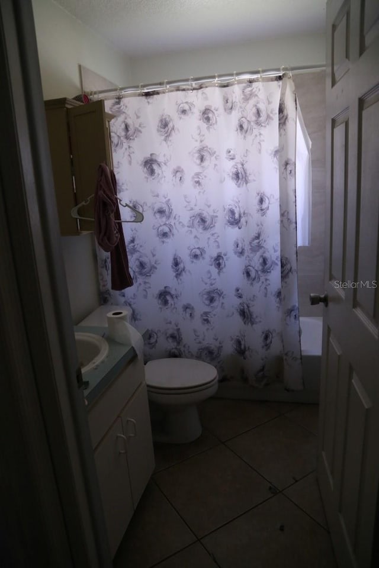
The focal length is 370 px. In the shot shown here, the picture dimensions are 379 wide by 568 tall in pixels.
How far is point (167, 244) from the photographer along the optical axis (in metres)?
2.30

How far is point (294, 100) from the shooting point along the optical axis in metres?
1.99

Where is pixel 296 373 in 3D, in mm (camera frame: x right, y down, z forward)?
(679, 563, 2336)

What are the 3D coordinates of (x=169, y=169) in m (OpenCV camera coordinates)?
(-0.12, -0.68, 2.19)

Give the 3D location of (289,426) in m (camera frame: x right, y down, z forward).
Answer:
(0.61, 0.86, 2.23)

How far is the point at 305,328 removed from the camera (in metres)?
2.87

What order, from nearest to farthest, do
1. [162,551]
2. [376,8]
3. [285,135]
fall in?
[376,8] < [162,551] < [285,135]

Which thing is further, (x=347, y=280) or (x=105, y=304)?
(x=105, y=304)

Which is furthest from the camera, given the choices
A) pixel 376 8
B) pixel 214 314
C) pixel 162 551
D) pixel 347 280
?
pixel 214 314

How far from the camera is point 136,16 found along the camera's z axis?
2.03m

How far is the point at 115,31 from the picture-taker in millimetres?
2215

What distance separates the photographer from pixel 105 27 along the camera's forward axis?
7.09ft

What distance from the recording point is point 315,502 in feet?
5.52

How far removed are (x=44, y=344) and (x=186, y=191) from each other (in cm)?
157

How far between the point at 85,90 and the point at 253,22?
42.9 inches

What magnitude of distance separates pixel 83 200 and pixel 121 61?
1.41 metres

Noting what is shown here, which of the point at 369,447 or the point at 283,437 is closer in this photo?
the point at 369,447

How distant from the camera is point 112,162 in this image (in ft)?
6.91

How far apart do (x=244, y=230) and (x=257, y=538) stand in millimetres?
1535

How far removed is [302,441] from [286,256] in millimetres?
1057

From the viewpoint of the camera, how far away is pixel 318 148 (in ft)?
8.82

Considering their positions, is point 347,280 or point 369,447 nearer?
point 369,447

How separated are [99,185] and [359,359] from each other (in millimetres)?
1274
